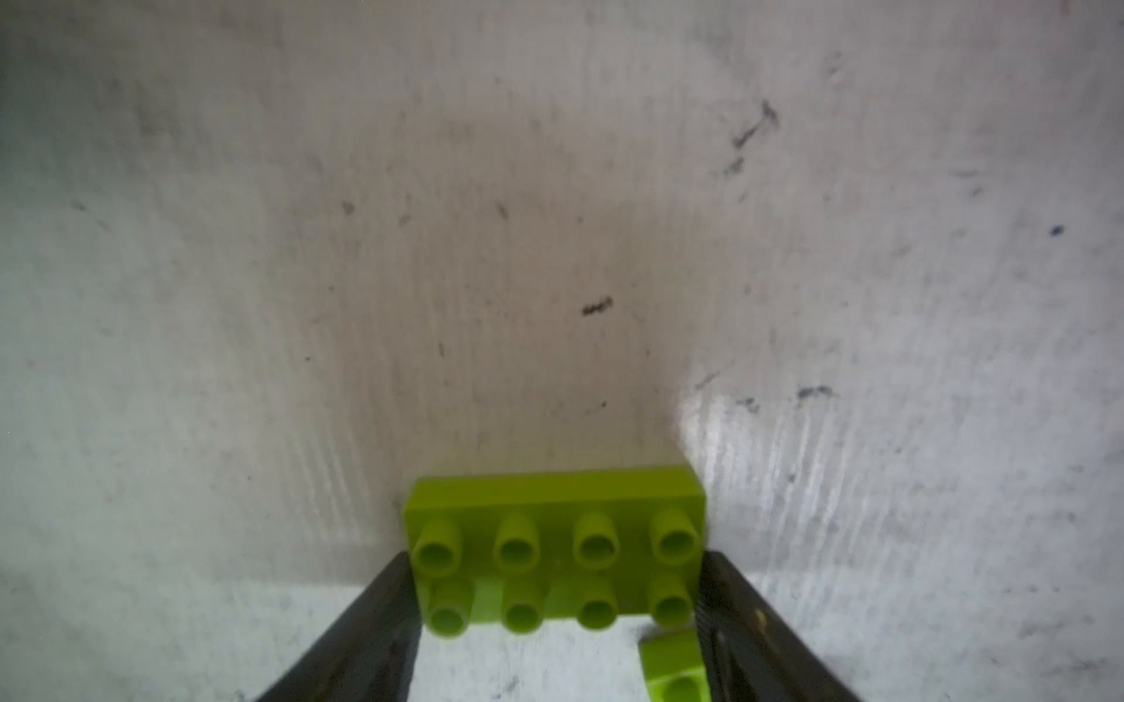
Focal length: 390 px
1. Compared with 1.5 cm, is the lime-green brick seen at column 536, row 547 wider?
Yes.
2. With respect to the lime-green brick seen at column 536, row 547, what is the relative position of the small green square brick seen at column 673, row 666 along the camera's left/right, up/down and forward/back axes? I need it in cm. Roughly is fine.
Right 3 cm / down 4 cm / forward 2 cm.
